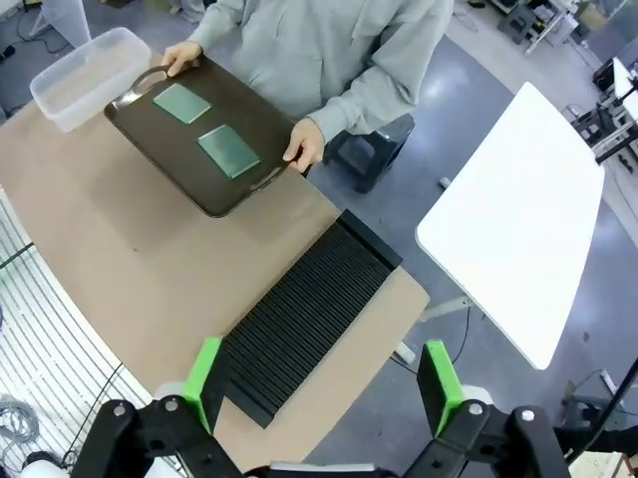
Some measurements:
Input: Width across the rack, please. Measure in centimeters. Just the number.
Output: 17.7
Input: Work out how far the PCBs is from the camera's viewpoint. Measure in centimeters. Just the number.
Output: 68.3
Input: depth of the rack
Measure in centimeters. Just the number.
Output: 74.1
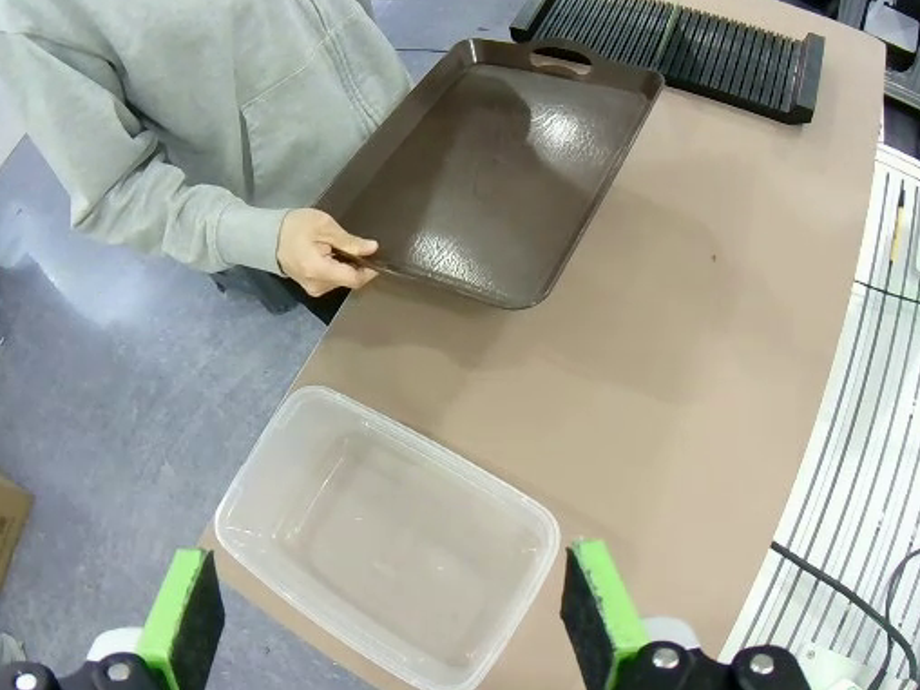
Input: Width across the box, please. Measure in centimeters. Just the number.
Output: 21.8
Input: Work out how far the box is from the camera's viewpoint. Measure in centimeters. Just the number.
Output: 72.5
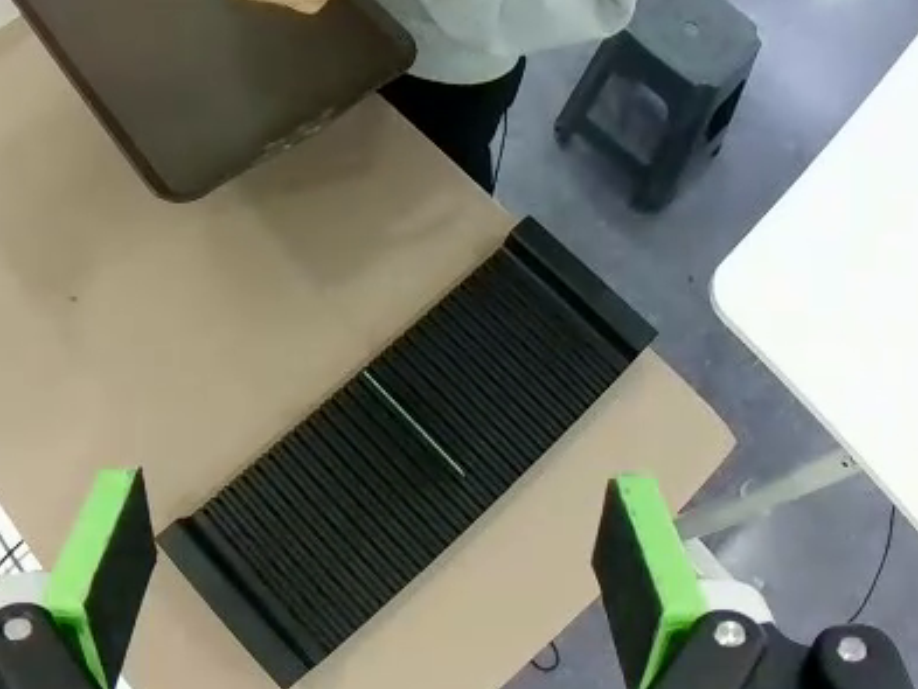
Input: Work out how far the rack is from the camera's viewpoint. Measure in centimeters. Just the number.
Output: 74.8
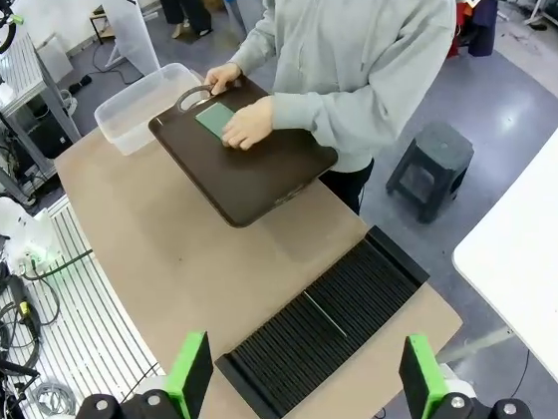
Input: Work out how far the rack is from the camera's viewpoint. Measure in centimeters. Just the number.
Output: 72.1
